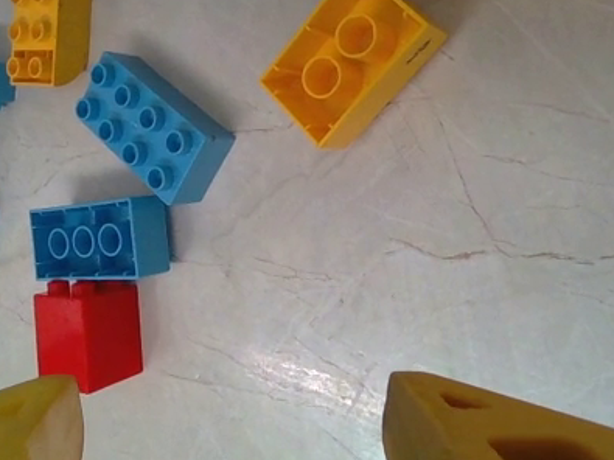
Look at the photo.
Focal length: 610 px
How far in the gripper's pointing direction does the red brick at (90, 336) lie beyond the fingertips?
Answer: 12.3 centimetres
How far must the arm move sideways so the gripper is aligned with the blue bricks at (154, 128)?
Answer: Left by 2.7 centimetres
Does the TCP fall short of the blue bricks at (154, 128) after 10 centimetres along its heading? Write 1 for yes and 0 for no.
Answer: 1
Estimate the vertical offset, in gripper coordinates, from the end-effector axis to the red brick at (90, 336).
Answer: Down by 9.3 centimetres
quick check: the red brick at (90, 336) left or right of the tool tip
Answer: Left
